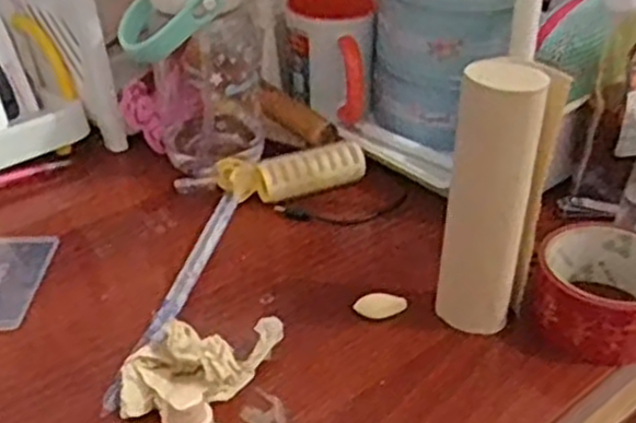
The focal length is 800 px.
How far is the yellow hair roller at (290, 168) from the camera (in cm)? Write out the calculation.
Opposite edges: (216, 184), (366, 161)
Physical size ≈ 11.9 cm
Size in pixels = sqrt((366 - 216)^2 + (184 - 161)^2) = 152 px
Depth = focal length * physical size / size in pixels = 800 * 11.9 / 152 = 62.6 cm
